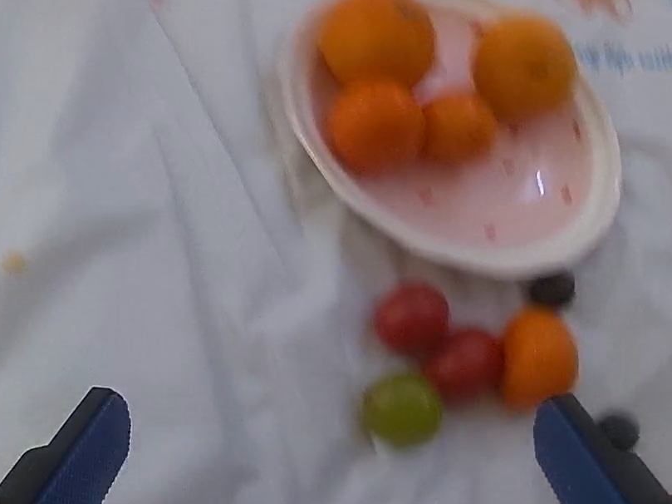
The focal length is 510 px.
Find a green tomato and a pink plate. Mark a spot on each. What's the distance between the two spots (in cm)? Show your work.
Green tomato: at (399, 408), depth ≈ 18.7 cm
Pink plate: at (527, 210), depth ≈ 26.2 cm
Gap across the image ≈ 11.5 cm
Depth gap = 26.2 − 18.7 = 7.5 cm
Total distance = √(gap across the image² + depth gap²) = √(11.5² + 7.5²) = 13.7 cm
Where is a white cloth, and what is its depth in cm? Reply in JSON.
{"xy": [43, 198], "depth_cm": 18.8}
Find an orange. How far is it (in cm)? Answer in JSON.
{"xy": [523, 66], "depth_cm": 24.4}
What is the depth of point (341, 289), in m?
0.21
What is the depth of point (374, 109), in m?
0.22
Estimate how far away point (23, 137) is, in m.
0.20
